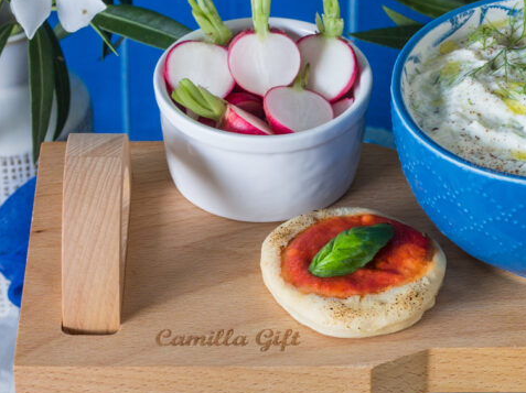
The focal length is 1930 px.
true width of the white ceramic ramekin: 3.5 inches.
